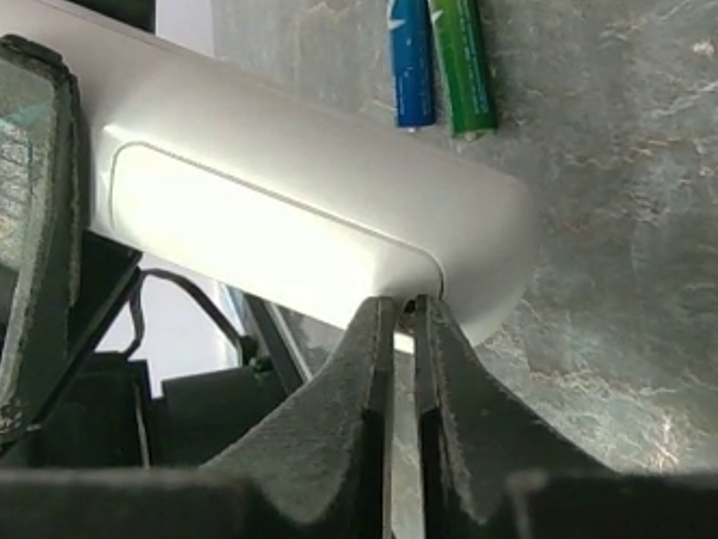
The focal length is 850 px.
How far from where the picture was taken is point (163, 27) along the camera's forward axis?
0.661 meters

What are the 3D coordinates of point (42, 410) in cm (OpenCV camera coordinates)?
(-6.7, 2.9, 18.5)

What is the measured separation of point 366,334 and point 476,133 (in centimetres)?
7.8

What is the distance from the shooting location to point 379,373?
0.110 m

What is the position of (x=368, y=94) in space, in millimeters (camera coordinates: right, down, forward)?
(3, -57, 273)

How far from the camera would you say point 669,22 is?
0.124m

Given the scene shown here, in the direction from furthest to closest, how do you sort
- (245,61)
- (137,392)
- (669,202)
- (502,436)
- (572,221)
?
(245,61) → (137,392) → (572,221) → (669,202) → (502,436)

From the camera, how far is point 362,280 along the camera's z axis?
0.480ft

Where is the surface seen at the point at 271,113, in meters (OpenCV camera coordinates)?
(-0.015, -0.027, 0.144)

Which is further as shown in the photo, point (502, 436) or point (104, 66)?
point (104, 66)

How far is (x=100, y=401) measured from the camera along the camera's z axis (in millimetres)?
412

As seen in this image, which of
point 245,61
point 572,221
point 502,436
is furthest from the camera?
point 245,61

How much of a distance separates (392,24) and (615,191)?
0.306 feet

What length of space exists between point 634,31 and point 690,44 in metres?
0.014

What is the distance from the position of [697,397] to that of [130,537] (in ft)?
0.380

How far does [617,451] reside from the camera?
157 millimetres

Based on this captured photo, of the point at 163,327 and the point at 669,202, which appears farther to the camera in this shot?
the point at 163,327

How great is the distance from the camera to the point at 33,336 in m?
0.164

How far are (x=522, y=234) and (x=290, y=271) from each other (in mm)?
41

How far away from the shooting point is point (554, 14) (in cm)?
15.6

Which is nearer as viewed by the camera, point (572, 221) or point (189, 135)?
point (189, 135)

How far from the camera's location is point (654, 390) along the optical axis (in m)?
0.143
